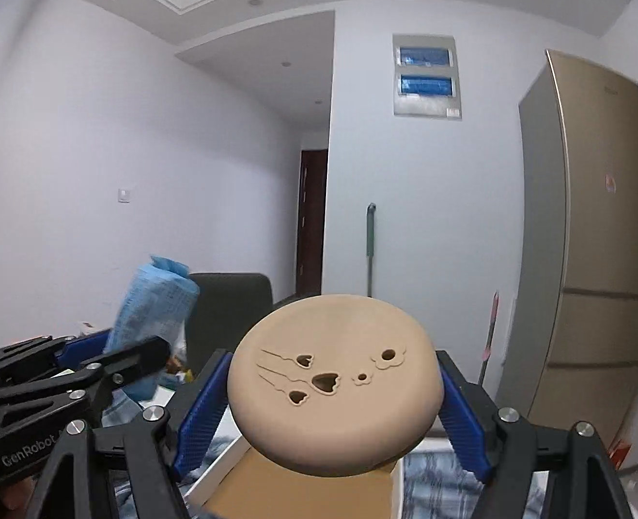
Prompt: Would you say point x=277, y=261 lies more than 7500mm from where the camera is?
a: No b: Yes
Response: a

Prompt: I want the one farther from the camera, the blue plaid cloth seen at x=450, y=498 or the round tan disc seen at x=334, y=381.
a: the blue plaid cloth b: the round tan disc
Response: a

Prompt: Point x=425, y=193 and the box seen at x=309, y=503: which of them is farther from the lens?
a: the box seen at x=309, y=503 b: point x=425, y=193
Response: b

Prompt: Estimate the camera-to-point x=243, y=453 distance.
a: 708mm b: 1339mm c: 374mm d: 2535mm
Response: c

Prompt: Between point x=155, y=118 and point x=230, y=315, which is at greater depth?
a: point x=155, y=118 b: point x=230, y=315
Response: a

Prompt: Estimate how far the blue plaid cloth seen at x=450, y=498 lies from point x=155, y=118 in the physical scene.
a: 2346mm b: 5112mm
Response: a

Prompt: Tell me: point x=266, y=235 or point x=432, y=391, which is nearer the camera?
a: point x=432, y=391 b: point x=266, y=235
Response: a

